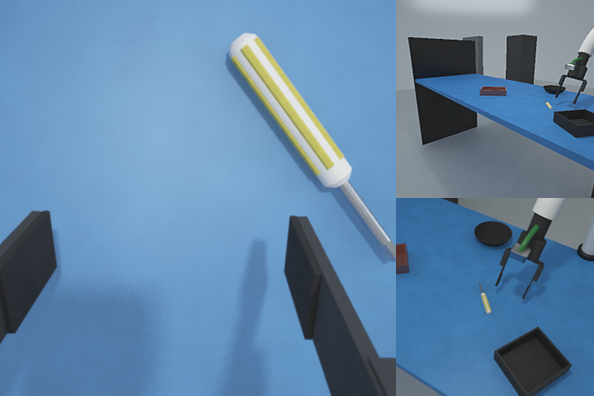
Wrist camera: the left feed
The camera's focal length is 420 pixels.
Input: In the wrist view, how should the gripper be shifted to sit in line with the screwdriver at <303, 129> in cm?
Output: right by 5.5 / up by 3.2
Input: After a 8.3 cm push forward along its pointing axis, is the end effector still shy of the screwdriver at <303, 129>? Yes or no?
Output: No
